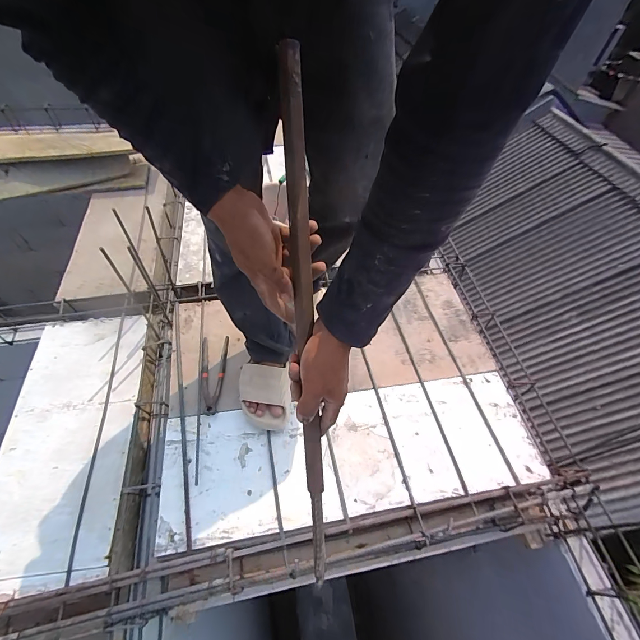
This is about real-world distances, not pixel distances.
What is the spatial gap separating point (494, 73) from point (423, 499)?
772 millimetres

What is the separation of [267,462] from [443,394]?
1.537 ft

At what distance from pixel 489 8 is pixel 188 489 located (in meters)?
0.858

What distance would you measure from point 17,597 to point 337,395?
743mm

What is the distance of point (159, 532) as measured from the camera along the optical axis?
69.6 centimetres

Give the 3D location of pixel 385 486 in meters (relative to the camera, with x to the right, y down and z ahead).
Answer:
(0.142, 0.365, 0.781)

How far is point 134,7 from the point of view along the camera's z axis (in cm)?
31.7

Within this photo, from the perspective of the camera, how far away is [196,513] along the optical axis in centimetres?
71.7

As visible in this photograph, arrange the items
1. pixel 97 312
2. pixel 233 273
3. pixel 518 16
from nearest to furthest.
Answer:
pixel 518 16 < pixel 233 273 < pixel 97 312

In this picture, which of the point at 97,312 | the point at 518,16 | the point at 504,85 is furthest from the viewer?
the point at 97,312

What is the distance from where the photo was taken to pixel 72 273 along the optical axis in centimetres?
107.3

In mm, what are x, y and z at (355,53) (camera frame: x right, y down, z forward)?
(45, -342, 441)

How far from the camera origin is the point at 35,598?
62.5 cm

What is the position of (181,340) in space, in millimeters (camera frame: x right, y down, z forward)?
(-386, 57, 946)

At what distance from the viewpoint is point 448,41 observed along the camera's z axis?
0.248 meters

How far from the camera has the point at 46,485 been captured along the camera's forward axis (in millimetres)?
738

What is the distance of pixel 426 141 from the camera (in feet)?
0.943

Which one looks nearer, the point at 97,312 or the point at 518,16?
the point at 518,16

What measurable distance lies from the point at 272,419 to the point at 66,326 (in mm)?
680

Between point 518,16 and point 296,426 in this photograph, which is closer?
point 518,16

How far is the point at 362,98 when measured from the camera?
468 millimetres

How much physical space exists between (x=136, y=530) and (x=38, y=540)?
18.1 centimetres

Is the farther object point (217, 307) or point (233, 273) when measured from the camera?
point (217, 307)
